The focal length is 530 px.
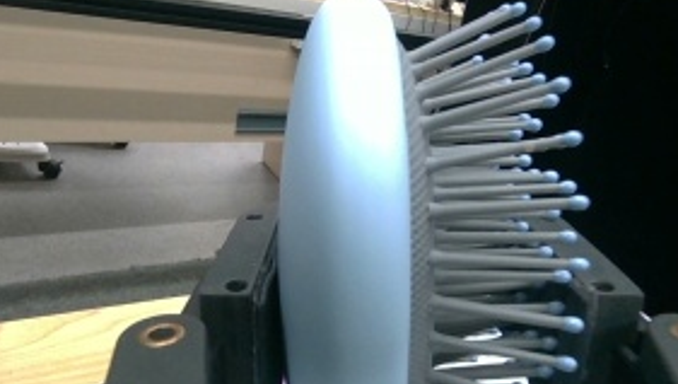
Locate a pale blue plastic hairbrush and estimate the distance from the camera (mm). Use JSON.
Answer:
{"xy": [363, 264], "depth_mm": 68}

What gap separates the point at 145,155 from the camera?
1946 mm

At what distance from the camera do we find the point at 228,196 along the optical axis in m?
1.804

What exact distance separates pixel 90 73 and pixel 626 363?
1269mm

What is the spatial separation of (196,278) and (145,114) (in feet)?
1.442

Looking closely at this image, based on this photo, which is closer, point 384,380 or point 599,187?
point 384,380

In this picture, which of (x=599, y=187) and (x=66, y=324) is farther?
(x=599, y=187)

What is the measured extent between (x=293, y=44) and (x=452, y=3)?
0.534 meters

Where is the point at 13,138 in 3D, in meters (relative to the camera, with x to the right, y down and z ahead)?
(-0.719, -0.116, 1.162)

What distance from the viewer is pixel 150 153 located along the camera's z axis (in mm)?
1965

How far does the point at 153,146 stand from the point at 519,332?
82.27 inches

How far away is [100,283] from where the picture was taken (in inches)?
50.72

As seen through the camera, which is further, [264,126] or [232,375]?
[264,126]

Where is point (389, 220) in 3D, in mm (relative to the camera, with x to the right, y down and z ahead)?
(7, 4, 69)

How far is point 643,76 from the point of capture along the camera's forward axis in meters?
1.199

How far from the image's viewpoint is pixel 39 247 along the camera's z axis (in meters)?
1.351

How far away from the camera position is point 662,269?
1.182m

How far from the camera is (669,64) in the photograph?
1.144 metres
